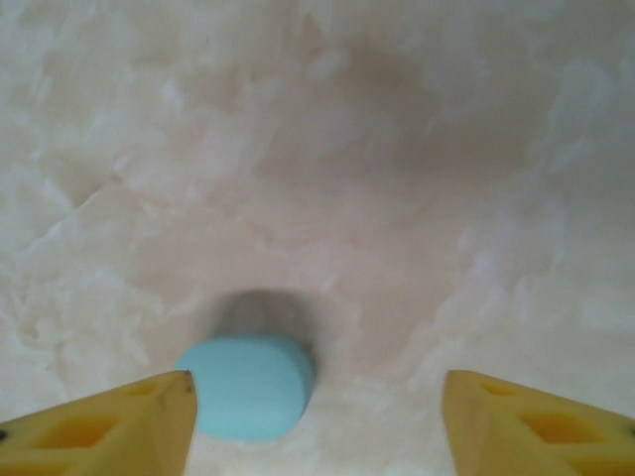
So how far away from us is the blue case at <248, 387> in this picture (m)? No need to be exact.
Approx. 0.15 m
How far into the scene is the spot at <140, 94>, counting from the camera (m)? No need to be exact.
Approx. 0.20 m
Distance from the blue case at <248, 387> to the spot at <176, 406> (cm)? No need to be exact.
Approx. 8 cm
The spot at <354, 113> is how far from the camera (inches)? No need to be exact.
Approx. 7 in
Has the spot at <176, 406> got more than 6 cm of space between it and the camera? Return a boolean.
True
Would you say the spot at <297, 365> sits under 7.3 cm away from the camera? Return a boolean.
False
